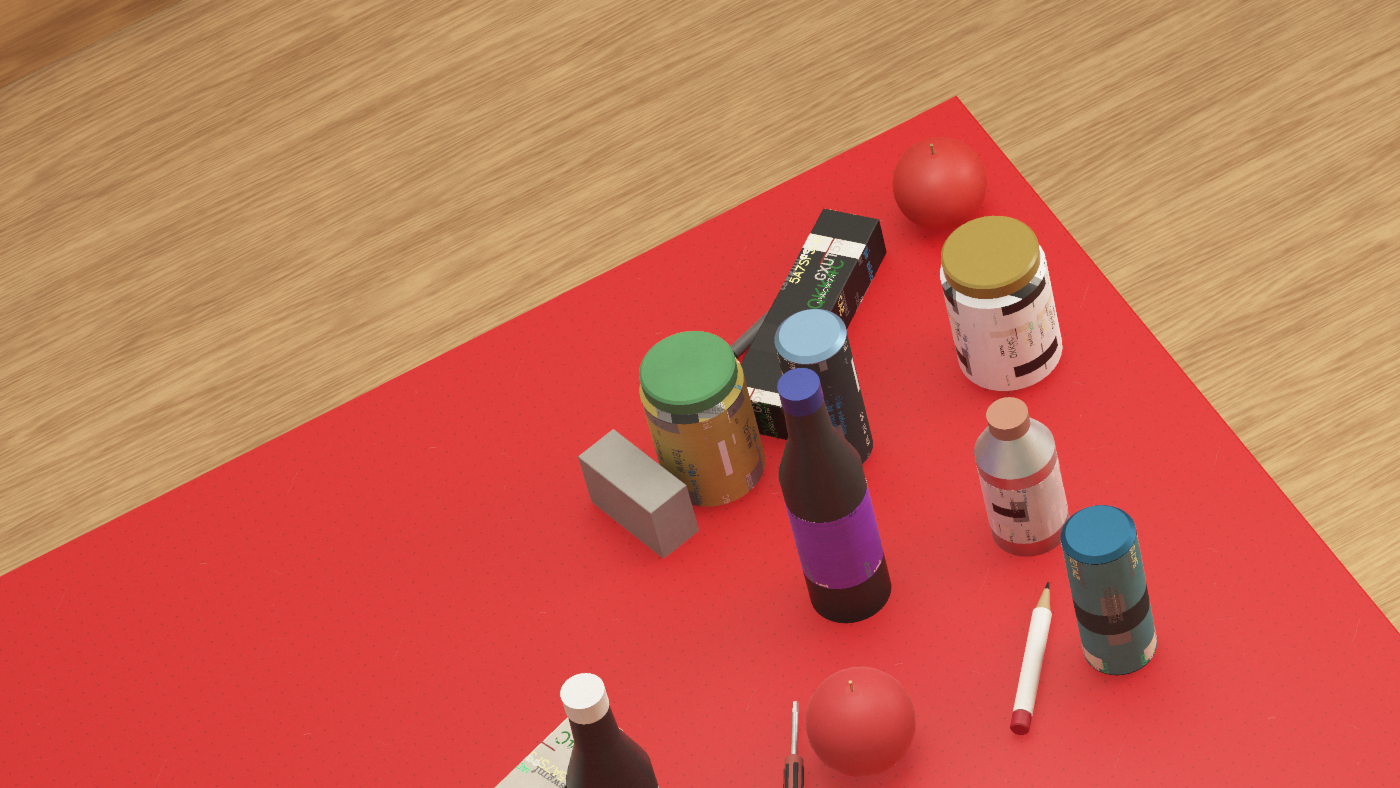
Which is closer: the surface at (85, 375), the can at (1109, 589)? Of the surface at (85, 375) and the can at (1109, 589), the shallower in depth is the can at (1109, 589).
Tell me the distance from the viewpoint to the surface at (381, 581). Looking through the camera, the surface at (381, 581) is about 399 centimetres away.
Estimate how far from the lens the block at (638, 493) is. The camera is separated from the block at (638, 493) by 393 centimetres.
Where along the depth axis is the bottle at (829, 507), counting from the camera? From the lens, the bottle at (829, 507) is about 378 centimetres away.
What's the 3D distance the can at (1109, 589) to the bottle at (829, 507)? A straight line from the can at (1109, 589) to the bottle at (829, 507) would be 21 centimetres long.
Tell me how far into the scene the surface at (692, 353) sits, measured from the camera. From the viewpoint of this photo, the surface at (692, 353) is 392 centimetres away.
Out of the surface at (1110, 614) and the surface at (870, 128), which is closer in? Comparing the surface at (1110, 614) with the surface at (870, 128), the nearer to the camera is the surface at (1110, 614).
